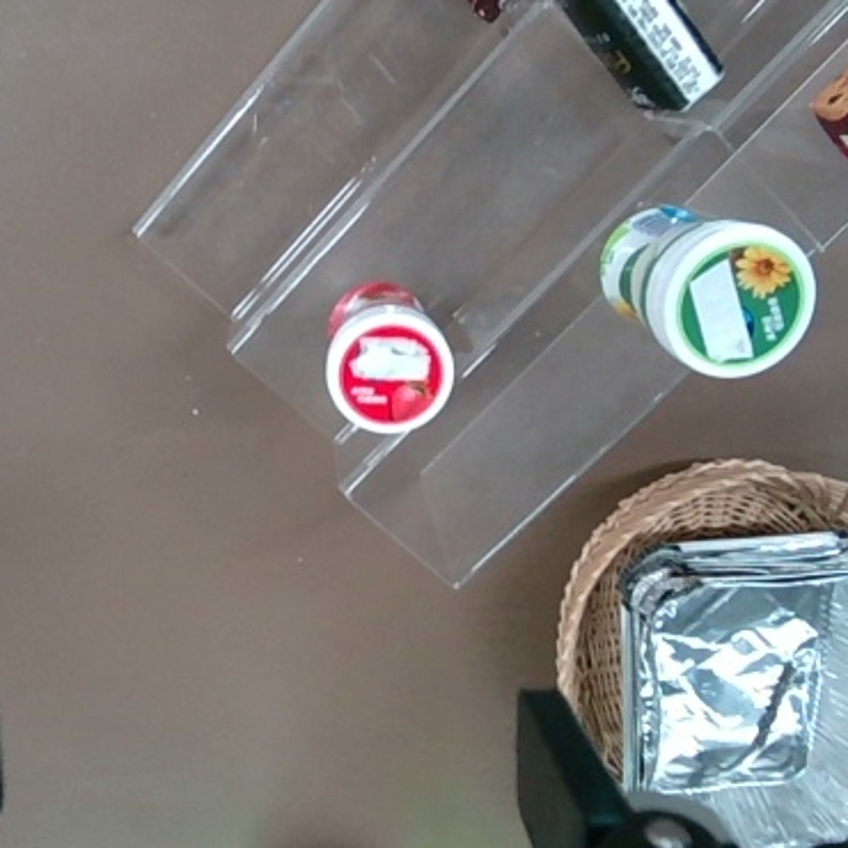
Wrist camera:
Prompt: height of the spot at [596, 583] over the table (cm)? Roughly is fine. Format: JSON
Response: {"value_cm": 4}

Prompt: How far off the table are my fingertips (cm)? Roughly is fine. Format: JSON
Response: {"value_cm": 40}

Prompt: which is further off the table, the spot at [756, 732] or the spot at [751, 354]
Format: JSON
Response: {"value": "spot at [751, 354]"}

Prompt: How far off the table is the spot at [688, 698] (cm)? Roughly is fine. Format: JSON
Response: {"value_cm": 9}

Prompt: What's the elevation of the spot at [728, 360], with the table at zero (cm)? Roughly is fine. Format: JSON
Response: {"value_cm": 23}

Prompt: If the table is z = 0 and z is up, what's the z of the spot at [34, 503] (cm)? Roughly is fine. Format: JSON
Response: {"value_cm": 0}

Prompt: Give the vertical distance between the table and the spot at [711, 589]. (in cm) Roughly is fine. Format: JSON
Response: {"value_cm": 9}

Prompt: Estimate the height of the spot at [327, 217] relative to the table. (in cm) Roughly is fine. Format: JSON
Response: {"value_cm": 0}

